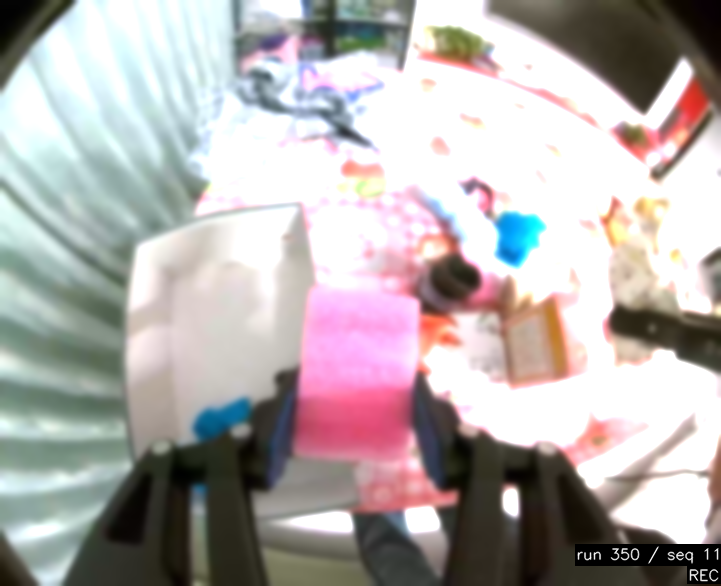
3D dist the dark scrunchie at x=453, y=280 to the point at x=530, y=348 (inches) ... 4.2
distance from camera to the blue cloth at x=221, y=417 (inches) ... 9.9
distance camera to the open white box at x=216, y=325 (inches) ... 12.1
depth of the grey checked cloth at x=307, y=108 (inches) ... 14.9
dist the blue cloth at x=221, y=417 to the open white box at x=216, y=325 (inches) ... 4.5
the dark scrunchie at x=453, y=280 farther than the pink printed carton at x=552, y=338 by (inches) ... 3.4
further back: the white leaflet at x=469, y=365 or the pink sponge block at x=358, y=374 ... white leaflet
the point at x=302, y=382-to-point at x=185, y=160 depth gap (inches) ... 28.4
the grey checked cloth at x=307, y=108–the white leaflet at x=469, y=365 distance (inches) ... 17.9
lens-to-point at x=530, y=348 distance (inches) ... 8.7
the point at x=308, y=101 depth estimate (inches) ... 14.6
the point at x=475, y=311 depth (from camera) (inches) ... 13.2
